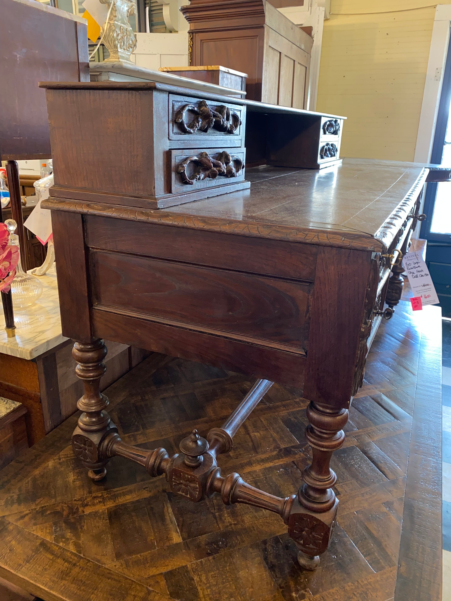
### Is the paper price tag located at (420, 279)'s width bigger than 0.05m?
yes

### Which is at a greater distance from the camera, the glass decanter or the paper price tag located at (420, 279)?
the paper price tag

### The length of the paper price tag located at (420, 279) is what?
~0.20m

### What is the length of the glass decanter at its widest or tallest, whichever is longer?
~0.25m

